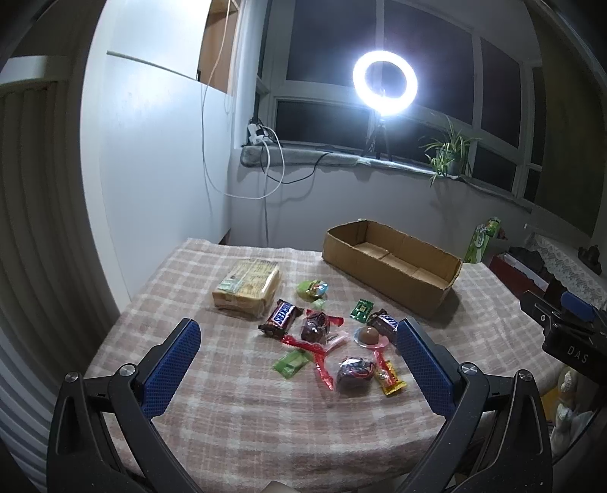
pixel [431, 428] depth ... 0.165 m
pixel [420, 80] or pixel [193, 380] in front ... pixel [193, 380]
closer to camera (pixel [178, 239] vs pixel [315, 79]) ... pixel [178, 239]
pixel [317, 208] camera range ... 0.866 m
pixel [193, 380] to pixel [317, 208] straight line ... 0.748 m
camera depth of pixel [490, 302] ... 0.369 m
